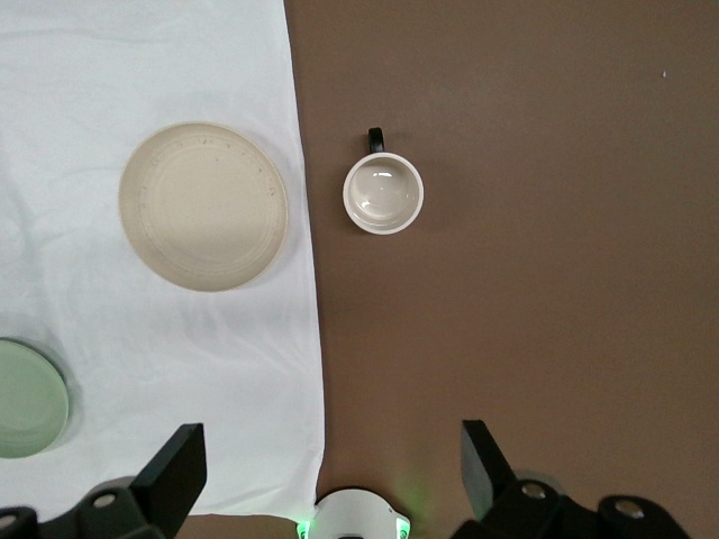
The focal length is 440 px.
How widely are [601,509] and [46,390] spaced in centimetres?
78.9

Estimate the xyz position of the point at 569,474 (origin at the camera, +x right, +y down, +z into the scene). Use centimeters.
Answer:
(33.2, 32.7, 69.3)

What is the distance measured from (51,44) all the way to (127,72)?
0.100 metres

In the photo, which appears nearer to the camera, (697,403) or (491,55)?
(491,55)

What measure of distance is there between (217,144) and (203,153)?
2.2cm

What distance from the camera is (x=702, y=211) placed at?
1.939 ft

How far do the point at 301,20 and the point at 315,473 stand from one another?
659mm

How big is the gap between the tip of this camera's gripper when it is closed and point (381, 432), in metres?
0.553

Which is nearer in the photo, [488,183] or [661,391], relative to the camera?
[488,183]

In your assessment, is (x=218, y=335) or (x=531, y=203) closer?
(x=531, y=203)

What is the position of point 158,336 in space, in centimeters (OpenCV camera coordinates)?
(-30.3, 9.7, 64.5)

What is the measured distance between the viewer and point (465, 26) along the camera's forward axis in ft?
1.781

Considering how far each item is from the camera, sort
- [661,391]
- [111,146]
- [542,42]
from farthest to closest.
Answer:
[661,391] > [111,146] > [542,42]

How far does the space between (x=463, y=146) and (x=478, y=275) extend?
180mm

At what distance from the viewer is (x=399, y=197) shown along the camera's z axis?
587 millimetres

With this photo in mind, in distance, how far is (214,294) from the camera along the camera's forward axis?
628 millimetres

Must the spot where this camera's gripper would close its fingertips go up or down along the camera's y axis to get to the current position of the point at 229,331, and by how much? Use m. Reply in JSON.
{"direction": "down", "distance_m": 0.030}

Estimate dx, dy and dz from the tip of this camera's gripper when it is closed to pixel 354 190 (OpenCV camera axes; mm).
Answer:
(0, -169, 422)

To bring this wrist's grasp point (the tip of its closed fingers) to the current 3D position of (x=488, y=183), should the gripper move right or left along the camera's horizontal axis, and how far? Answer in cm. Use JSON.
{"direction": "right", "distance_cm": 18.1}

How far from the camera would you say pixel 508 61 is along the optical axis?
1.809ft

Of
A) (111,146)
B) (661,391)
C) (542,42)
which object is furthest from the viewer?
(661,391)

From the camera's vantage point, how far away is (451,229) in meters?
0.604

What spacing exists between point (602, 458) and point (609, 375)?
0.145 meters

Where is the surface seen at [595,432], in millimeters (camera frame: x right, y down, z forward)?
(365, 253, 674)

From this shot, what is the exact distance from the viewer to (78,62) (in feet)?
1.833

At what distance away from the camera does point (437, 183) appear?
590 millimetres

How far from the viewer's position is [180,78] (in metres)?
0.561
